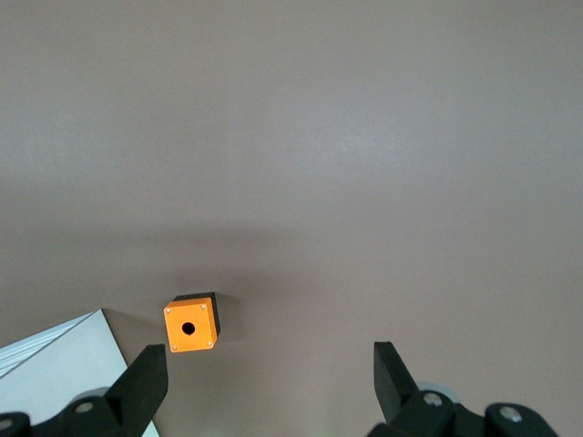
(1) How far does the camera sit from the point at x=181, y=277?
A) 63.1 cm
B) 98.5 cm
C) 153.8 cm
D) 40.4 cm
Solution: A
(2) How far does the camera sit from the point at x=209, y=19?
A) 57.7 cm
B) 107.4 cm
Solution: A
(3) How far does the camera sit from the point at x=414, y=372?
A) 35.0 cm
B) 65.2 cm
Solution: B
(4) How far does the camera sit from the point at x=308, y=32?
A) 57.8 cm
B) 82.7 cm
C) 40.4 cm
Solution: A
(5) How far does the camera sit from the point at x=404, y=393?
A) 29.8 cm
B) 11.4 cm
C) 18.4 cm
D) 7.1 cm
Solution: B
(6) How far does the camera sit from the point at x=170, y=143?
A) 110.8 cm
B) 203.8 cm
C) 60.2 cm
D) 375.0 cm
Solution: C
